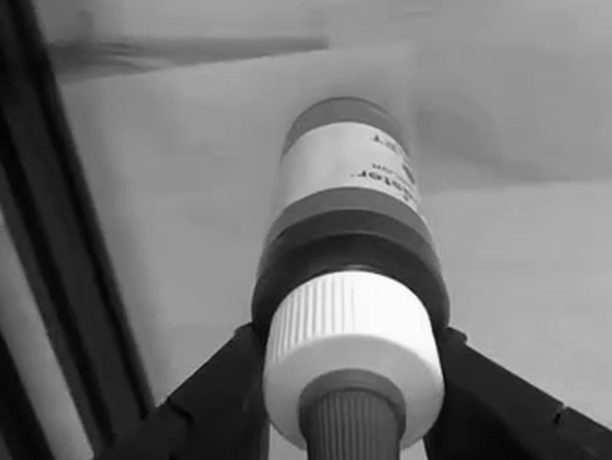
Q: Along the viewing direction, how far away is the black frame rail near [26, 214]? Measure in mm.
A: ~178 millimeters
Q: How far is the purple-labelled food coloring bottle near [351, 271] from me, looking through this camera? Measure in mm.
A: ~93 millimeters
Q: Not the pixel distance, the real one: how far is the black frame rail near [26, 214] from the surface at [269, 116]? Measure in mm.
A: ~78 millimeters
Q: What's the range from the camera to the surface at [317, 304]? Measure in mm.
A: ~86 millimeters
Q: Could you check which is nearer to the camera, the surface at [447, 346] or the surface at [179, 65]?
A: The surface at [447, 346]
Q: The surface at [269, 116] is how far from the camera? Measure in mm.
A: ~176 millimeters
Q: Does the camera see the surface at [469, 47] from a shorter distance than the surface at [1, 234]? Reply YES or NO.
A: YES
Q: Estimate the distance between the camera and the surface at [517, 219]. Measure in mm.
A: ~177 millimeters
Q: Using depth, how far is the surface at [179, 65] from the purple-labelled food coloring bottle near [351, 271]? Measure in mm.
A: ~107 millimeters
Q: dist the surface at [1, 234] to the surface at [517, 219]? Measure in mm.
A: ~165 millimeters
